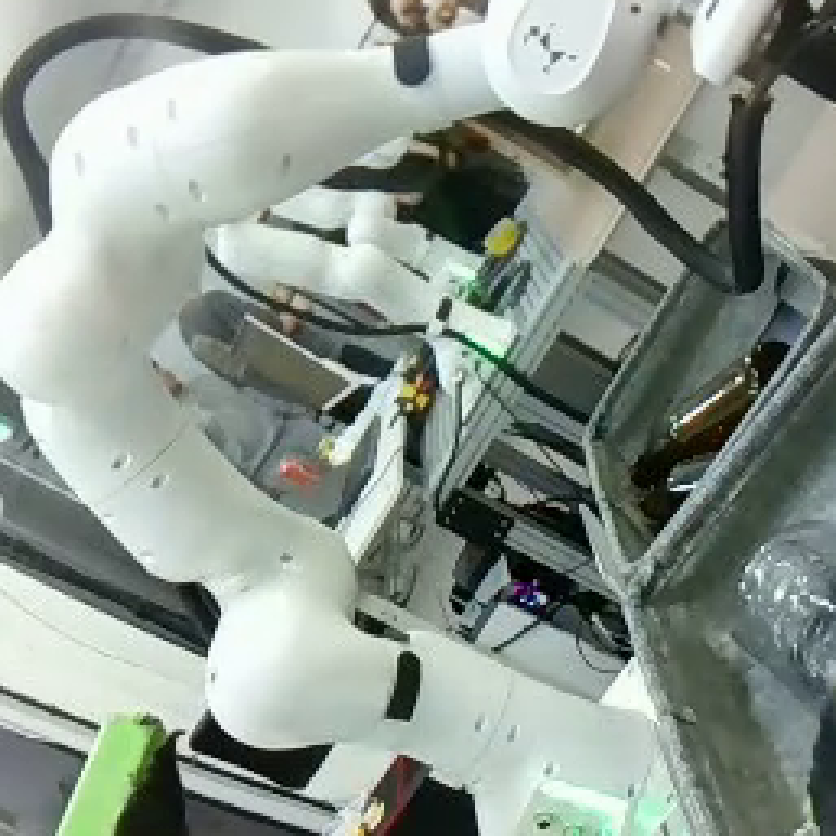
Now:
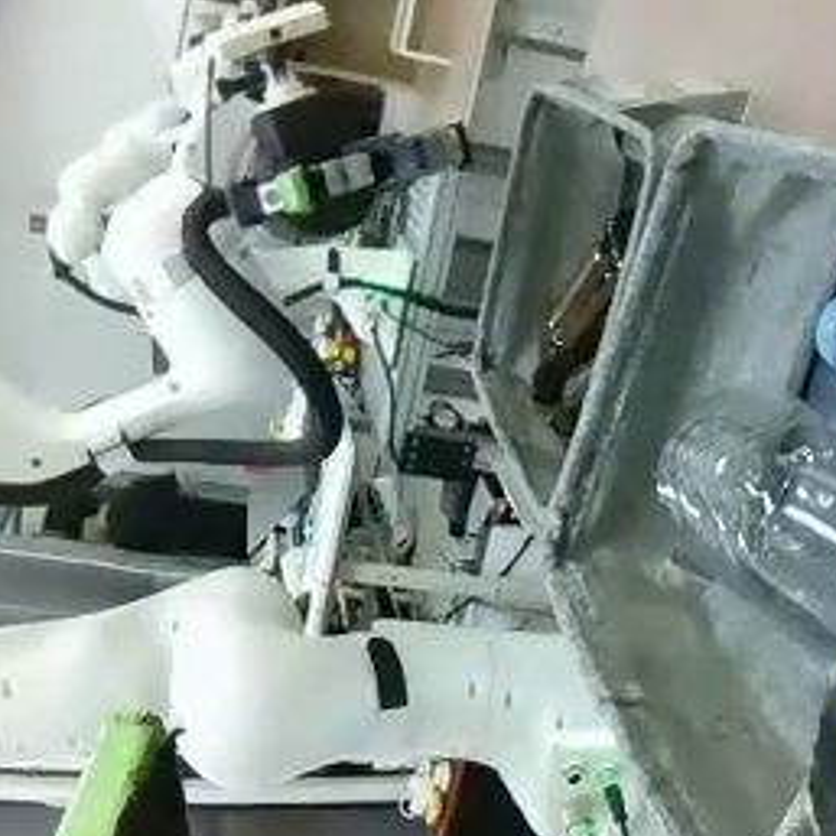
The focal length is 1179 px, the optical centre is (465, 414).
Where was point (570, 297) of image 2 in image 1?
[703, 400]
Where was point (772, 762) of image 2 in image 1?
[780, 807]
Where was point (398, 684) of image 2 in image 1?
[410, 699]
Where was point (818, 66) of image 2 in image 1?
out of view
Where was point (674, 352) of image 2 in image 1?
[791, 466]
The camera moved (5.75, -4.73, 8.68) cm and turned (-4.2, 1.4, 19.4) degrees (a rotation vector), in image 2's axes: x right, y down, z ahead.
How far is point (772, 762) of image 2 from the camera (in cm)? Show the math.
In image 1: (780, 807)
Lens distortion: too large to triangulate
Depth by eye ≈ 41.7 cm
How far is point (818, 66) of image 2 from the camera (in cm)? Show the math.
In image 1: out of view, so can't triangulate
Depth by eye ≈ 56.7 cm
